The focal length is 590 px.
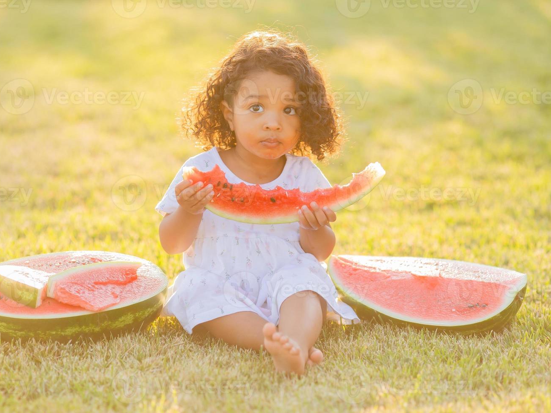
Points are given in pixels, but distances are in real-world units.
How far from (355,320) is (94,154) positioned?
476 cm

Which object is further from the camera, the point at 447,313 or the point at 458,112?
the point at 458,112

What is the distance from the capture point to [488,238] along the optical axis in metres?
5.00

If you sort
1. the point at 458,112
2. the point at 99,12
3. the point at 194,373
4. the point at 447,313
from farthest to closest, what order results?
the point at 99,12, the point at 458,112, the point at 447,313, the point at 194,373

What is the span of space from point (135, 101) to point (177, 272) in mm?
5477

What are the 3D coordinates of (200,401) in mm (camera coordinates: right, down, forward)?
(-326, 848, 2544)

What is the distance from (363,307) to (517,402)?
3.56ft

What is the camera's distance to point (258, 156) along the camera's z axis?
3493mm

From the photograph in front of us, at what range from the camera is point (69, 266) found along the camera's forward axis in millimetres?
3388

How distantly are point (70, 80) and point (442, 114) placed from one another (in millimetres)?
6139

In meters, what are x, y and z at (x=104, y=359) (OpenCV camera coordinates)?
(-0.85, 0.76, 2.92)

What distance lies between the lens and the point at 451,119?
8696 millimetres

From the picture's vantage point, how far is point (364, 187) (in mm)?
3225

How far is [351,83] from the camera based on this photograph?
10114 mm

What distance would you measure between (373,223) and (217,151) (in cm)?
220

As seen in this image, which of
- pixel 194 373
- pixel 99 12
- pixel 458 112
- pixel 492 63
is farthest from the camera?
pixel 99 12

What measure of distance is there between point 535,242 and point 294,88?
271 centimetres

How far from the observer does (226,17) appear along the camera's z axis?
14.0 meters

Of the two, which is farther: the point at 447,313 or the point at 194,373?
the point at 447,313

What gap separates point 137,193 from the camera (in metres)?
6.02

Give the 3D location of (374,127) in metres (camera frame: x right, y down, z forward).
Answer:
(1.42, -1.14, 8.41)

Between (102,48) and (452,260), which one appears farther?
(102,48)

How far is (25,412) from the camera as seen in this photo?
2.47m
